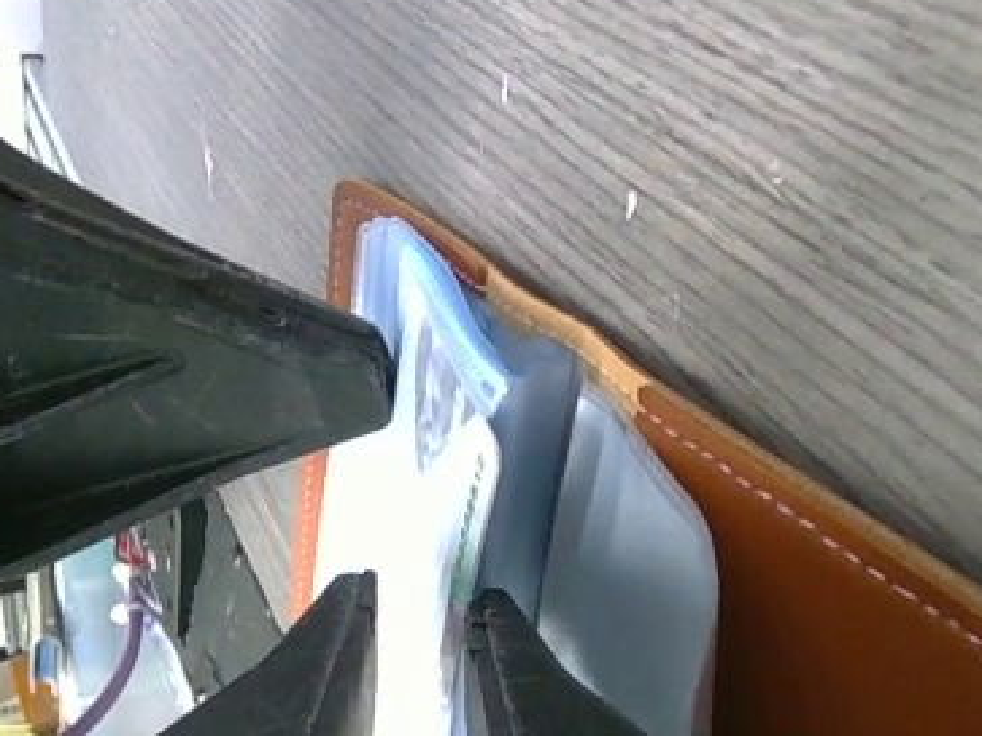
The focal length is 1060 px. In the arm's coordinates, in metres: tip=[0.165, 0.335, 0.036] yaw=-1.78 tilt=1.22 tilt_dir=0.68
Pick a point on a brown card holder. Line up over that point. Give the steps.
Brown card holder: pixel (867, 653)
Where the gripper would land: (450, 598)
Error right in the picture ≈ 0.060 m
Error up in the picture ≈ 0.012 m, ignoring height (the point only appears below the landing spot because of the viewpoint)
Picture right, in the arm's axes = (cos(yaw), sin(yaw)) = (cos(-1.78), sin(-1.78)) = (-0.208, -0.978)
Picture up, in the arm's axes = (-sin(yaw), cos(yaw)) = (0.978, -0.208)
Move = error right × picture right + error up × picture up = 0.060 × (-0.208, -0.978) + 0.012 × (0.978, -0.208) = (-0.001, -0.061) m
New position = tip + move = (0.165, 0.335) + (-0.001, -0.061) = (0.164, 0.274) m
Length of the move = √((-0.001)² + (-0.061)²) = 0.061 m
Lined up already (within 0.02 m)? 0.061 ≥ 0.02, so no
